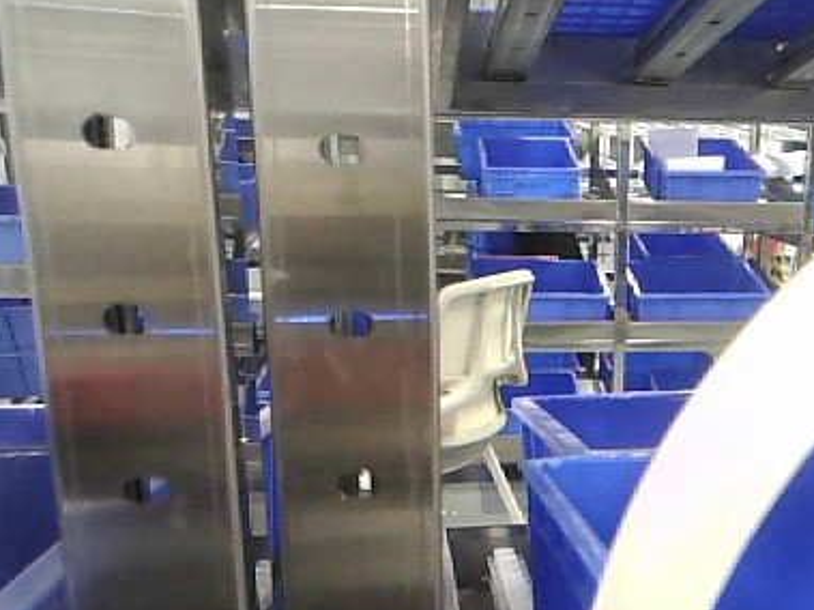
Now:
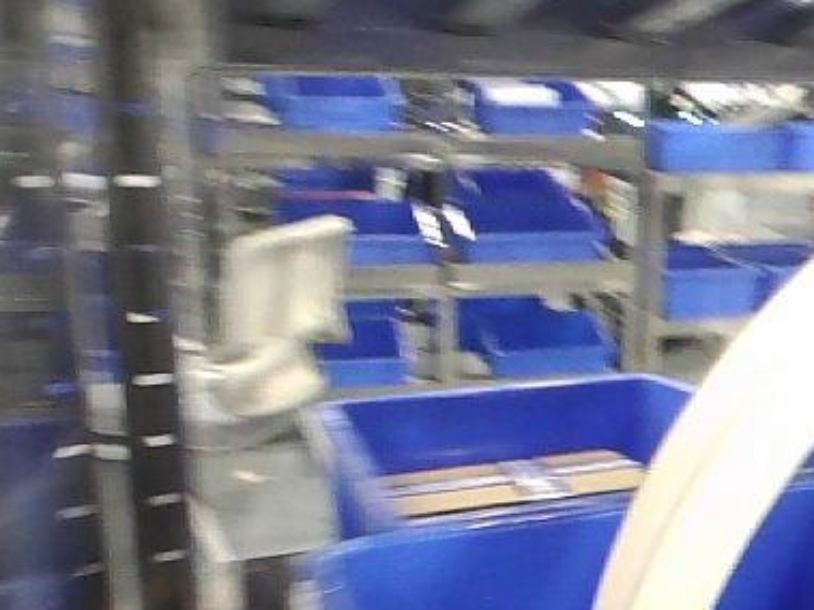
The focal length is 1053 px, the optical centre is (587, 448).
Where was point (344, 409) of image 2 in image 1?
[538, 403]
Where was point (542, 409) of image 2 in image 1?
hidden
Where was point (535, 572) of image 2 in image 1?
hidden
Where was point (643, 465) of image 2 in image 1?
hidden
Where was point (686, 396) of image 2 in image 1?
out of view
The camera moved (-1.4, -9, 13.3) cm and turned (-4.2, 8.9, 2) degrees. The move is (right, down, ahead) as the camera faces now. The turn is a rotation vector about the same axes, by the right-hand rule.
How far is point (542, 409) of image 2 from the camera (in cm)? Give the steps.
Same point in image 1: hidden, so can't triangulate
Estimated depth ≈ 106.9 cm
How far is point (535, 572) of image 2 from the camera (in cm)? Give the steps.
Same point in image 1: hidden, so can't triangulate
Estimated depth ≈ 61.5 cm
